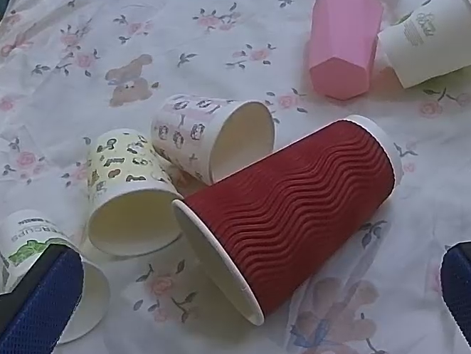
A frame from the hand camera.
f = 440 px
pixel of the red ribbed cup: (290, 212)
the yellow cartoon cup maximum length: 3.6 inches
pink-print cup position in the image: (208, 134)
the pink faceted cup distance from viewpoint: 13.6 inches
